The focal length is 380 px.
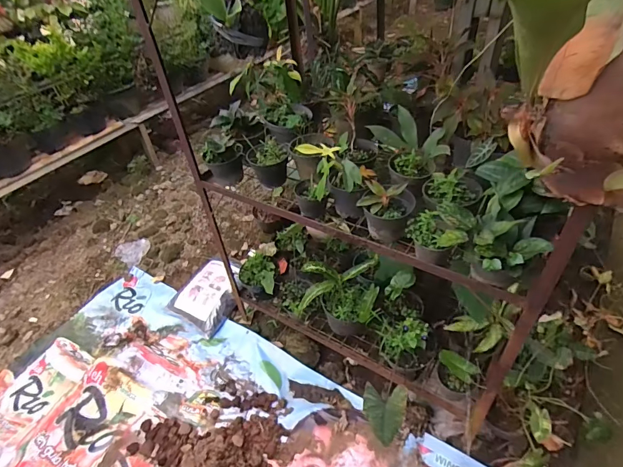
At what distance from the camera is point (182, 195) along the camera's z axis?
2617 mm

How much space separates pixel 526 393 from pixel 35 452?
1805 mm

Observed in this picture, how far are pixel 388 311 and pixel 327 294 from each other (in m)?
0.229

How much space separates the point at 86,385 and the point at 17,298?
0.844m

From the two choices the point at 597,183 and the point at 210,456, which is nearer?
the point at 597,183

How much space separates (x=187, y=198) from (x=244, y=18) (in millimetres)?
1991

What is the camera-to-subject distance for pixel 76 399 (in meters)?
1.643

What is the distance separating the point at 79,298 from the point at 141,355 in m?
0.614

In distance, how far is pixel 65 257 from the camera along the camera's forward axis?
2329mm

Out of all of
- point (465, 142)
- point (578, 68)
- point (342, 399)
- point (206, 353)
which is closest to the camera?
point (578, 68)

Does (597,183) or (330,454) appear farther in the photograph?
(330,454)

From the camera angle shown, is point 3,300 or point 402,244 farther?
point 3,300

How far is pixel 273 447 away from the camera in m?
1.390

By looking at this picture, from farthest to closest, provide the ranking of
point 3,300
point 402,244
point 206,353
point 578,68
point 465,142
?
point 3,300, point 206,353, point 465,142, point 402,244, point 578,68

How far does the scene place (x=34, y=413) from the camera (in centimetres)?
160.7

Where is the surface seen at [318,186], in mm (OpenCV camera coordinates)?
(19, -122, 998)

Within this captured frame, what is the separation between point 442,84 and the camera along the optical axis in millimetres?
1091

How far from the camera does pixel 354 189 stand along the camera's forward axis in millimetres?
962

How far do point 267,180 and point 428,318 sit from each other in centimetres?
89.1

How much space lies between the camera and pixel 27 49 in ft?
7.357

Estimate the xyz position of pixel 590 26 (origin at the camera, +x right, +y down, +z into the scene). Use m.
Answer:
(0.315, -0.234, 0.432)

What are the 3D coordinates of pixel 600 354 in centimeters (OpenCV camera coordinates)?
(117.1, 49.2, 154.8)

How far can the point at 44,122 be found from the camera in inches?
93.43
